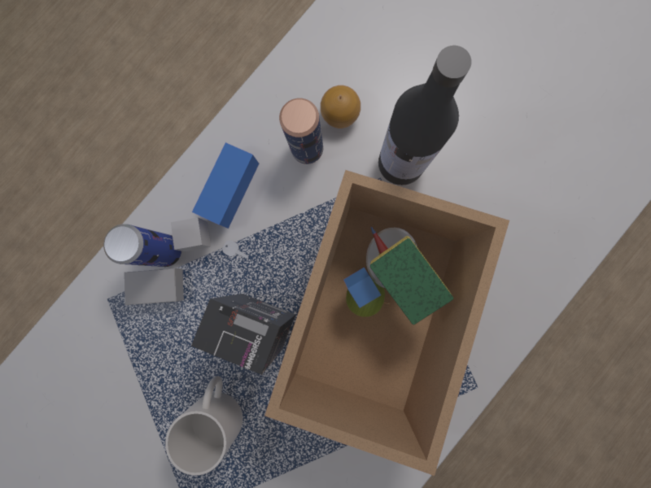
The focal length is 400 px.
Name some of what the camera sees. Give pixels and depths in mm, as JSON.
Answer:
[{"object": "cube", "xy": [361, 287], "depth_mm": 527}, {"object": "key", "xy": [233, 249], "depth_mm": 639}, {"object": "block", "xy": [226, 185], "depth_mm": 602}, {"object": "box", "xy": [243, 331], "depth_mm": 471}]

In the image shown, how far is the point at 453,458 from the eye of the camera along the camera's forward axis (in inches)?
49.20

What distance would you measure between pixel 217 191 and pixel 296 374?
1.004 ft

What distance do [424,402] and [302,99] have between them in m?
0.43

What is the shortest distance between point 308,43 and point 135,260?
0.45 m

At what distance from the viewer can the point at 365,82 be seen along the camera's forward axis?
2.158 feet

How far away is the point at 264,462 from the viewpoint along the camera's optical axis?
612 mm

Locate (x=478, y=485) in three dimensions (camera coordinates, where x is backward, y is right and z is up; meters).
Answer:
(-1.240, 0.477, -0.754)

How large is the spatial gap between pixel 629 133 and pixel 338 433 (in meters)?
0.64

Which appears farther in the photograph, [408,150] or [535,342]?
[535,342]

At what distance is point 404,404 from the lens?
1.994ft

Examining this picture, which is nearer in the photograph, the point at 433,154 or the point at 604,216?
the point at 433,154

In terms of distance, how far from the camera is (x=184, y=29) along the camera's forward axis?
55.46 inches

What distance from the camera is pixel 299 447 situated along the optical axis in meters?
0.61

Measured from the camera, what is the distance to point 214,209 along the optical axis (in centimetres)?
59.9

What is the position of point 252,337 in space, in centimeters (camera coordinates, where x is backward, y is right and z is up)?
(-47.0, -8.6, -11.0)

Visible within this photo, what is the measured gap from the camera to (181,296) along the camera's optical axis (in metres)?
0.63

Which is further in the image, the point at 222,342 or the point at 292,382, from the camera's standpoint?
the point at 292,382
